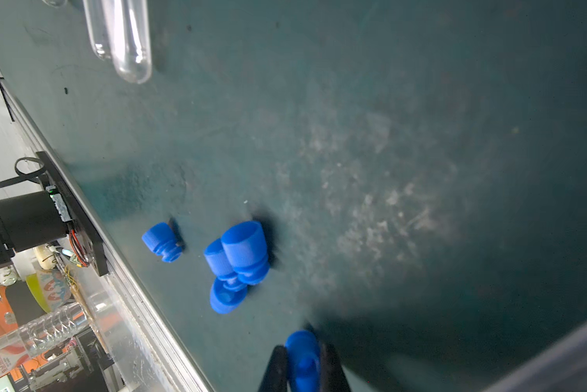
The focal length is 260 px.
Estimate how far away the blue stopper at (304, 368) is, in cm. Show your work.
Physical size ≈ 1.1 cm
Opposite edges: (288, 370), (319, 367)
Apparent size = √((319 - 288)² + (370 - 367)²) = 31 px
Distance = focal length × physical size / apparent size = 260 × 1.1 / 31 = 9.2 cm
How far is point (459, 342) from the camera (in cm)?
6.8
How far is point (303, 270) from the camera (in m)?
0.098
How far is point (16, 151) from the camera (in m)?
0.512
